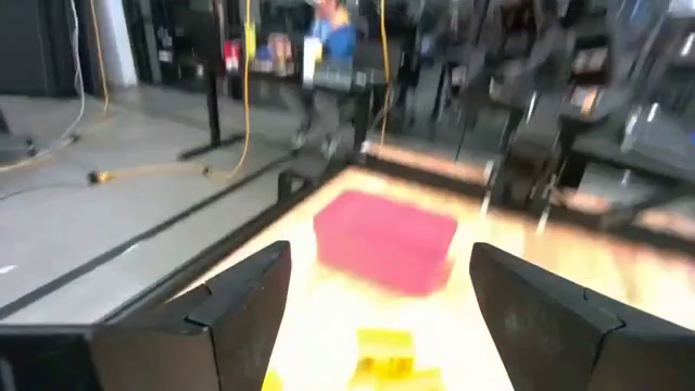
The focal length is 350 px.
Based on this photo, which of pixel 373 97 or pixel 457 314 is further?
pixel 373 97

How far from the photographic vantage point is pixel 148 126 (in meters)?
3.236

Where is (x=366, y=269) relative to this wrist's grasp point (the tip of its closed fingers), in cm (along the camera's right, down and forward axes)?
(1.1, 7.6, 36.1)

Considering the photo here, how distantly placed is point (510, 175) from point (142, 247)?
69.22 inches

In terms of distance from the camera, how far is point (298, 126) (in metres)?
3.492

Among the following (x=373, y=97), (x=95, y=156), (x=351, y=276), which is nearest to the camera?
(x=351, y=276)

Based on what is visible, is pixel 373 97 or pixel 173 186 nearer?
pixel 373 97

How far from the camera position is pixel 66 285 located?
1495 mm

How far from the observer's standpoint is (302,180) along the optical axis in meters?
0.686

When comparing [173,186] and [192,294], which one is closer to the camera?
[192,294]

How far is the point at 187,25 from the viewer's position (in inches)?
88.33

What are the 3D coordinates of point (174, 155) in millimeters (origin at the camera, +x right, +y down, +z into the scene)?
(-1377, -337, 2732)

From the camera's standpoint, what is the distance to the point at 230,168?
2593 millimetres

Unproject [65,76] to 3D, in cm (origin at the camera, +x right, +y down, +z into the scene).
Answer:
(-259.2, -111.4, 316.1)

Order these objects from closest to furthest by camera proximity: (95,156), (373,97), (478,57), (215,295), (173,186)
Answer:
(215,295)
(478,57)
(373,97)
(173,186)
(95,156)

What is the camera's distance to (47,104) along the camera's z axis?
11.368 ft

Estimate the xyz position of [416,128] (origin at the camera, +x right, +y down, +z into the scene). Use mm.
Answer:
(633, -677, 3384)

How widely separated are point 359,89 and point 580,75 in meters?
1.679

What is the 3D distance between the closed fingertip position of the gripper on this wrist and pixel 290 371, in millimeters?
293

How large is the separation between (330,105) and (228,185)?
1073 millimetres

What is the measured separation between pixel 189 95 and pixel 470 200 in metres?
4.402

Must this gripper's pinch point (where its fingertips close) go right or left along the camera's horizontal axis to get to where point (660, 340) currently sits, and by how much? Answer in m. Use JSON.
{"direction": "right", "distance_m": 0.036}

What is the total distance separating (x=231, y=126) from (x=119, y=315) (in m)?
3.291

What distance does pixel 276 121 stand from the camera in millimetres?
3677

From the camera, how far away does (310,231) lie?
57.0 cm

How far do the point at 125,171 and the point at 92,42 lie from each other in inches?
79.53

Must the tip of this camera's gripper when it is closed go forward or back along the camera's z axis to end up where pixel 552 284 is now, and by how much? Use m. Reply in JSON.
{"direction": "back", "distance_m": 0.034}
